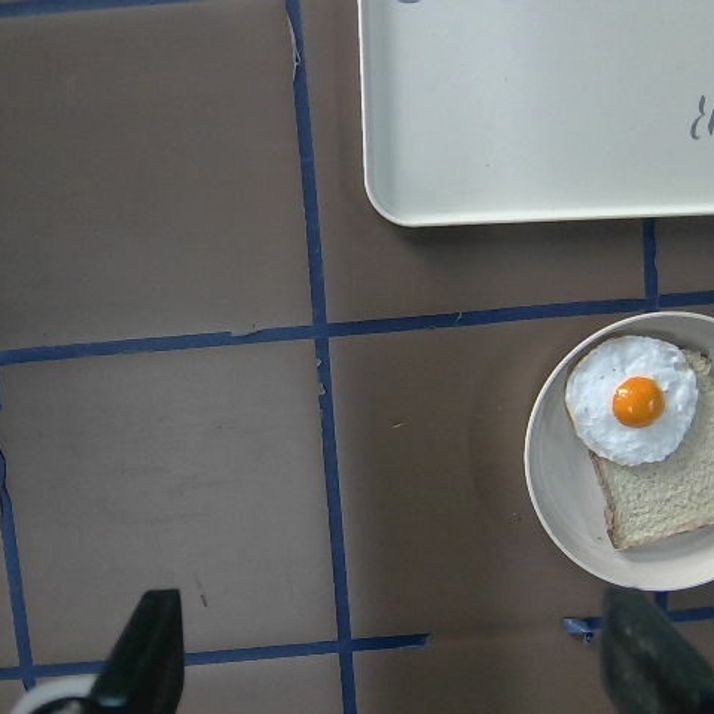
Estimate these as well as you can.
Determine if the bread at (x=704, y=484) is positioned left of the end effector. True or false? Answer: False.
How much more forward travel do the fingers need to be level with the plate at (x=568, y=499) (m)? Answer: 0.332 m.
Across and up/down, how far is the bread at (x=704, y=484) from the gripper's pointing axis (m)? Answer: Right by 0.249 m; down by 0.068 m.
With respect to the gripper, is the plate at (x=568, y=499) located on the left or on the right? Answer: Right.
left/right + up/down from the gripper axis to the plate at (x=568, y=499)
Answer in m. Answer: Right by 0.155 m; down by 0.081 m.
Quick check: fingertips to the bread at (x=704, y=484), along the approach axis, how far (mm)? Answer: 325 mm.
